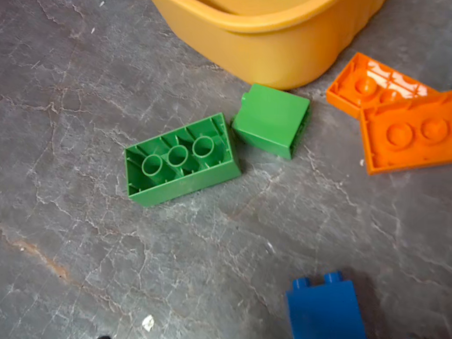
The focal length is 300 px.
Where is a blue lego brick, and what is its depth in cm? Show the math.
Location: (325, 316)
Edge pixels: (293, 337), (363, 324)
Span in pixels = sqrt((363 - 293)^2 + (337 - 324)^2) = 71 px
True span: about 3.1 cm
Depth = focal length * true span / span in pixels = 300 * 3.1 / 71 = 13.1 cm
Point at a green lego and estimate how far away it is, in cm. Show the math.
Location: (182, 161)
Edge pixels: (169, 132), (189, 192)
Span in pixels = sqrt((189 - 169)^2 + (192 - 132)^2) = 63 px
True span: about 3.6 cm
Depth = focal length * true span / span in pixels = 300 * 3.6 / 63 = 17.1 cm
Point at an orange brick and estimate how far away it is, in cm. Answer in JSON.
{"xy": [369, 84], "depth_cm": 17.3}
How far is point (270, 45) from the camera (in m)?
0.147
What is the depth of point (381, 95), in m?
0.167
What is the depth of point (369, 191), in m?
0.163
